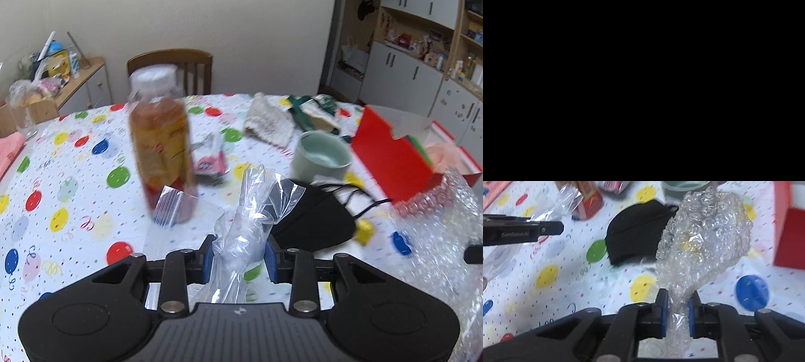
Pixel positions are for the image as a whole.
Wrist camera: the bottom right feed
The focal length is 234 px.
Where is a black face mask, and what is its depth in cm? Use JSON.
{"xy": [636, 232], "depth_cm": 33.6}
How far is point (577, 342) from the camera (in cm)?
6.3
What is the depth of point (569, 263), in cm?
36.2
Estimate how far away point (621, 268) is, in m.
0.335
